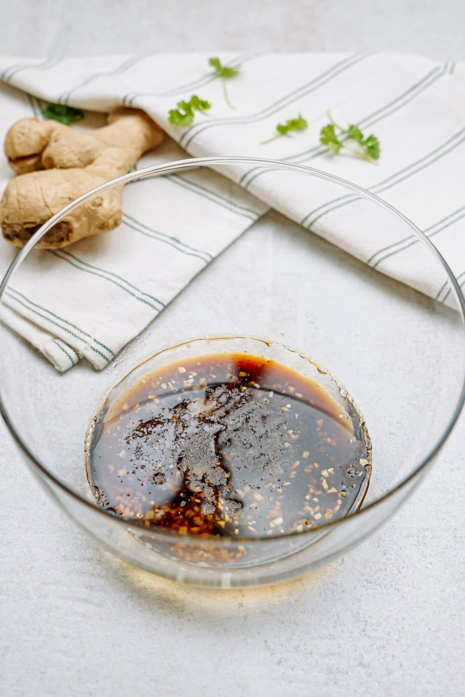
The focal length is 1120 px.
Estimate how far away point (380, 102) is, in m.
0.694
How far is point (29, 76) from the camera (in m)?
0.703
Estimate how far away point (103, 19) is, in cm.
81.3
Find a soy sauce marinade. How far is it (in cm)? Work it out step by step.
Position in the image: (226, 449)
Opposite edges: (88, 445), (369, 454)
Span in pixels = sqrt((369 - 88)^2 + (454 - 445)^2) = 281 px
Actual span ≈ 13.9 cm
Distance from the camera = focal length * actual span / span in pixels = 1120 * 13.9 / 281 = 55.4 cm
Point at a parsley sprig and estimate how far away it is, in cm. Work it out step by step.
Position in the image: (352, 134)
Opposite edges: (321, 129), (380, 153)
Span in pixels = sqrt((380 - 321)^2 + (153 - 129)^2) = 64 px
Actual span ≈ 3.7 cm
Distance from the camera = focal length * actual span / span in pixels = 1120 * 3.7 / 64 = 64.8 cm
